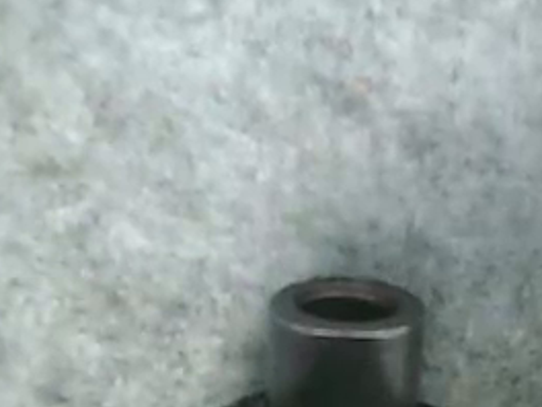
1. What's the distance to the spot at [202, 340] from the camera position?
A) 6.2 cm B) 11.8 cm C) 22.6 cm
B) 11.8 cm
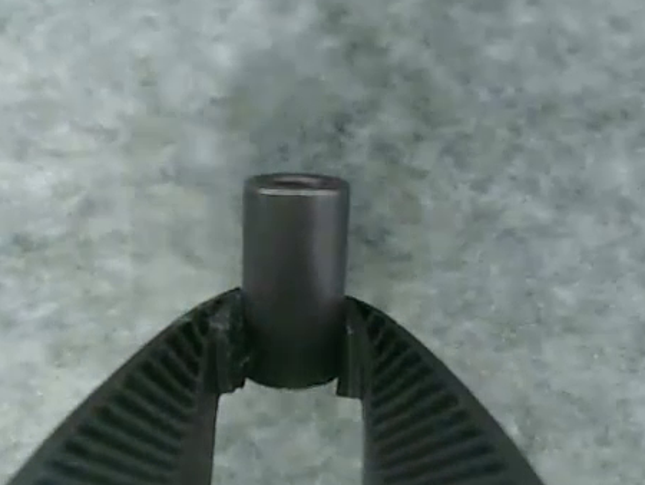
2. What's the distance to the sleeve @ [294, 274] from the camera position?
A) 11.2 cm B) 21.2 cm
A) 11.2 cm
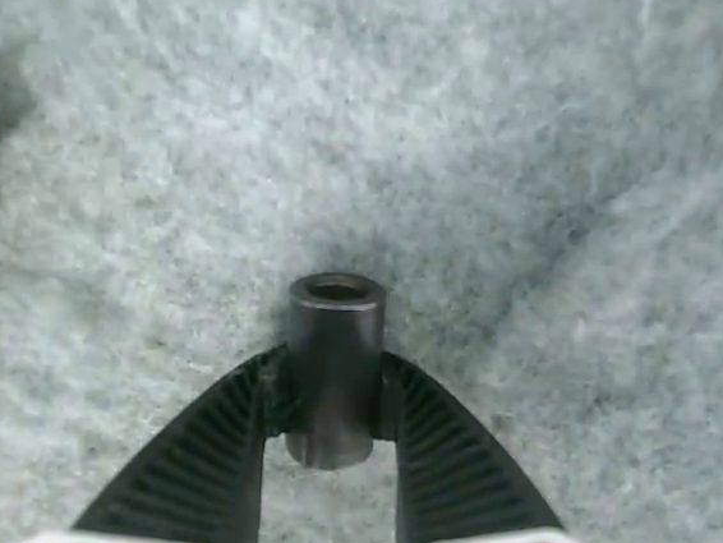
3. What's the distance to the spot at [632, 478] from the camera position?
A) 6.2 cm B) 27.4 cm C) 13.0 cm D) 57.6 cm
C) 13.0 cm
